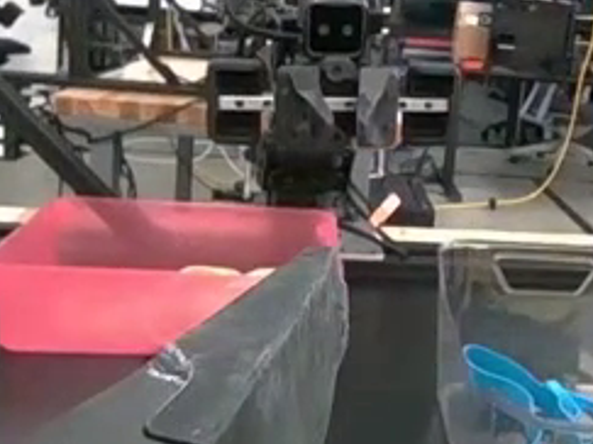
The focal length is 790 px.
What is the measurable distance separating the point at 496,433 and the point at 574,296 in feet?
0.625

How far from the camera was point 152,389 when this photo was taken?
0.231 feet

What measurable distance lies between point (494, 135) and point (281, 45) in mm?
3464

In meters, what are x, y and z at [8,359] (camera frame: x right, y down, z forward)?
(-0.196, 0.095, 0.602)

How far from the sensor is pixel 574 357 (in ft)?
1.994

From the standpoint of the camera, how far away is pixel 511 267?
0.587 metres

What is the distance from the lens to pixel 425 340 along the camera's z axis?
2.139ft

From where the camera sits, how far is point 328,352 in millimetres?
96

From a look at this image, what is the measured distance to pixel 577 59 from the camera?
331.0cm

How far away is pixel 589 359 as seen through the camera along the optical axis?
1.997ft

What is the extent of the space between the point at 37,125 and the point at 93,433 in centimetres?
74.1

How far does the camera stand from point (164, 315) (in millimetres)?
615

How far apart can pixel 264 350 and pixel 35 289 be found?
566mm

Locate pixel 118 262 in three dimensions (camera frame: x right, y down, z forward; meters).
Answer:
(-0.160, 0.036, 0.777)

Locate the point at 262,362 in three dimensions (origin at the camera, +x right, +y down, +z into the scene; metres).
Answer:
(-0.003, 0.012, 0.074)

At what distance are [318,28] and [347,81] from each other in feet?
0.150

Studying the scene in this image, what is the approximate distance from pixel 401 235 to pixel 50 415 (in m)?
0.422

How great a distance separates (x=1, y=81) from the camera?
760 millimetres
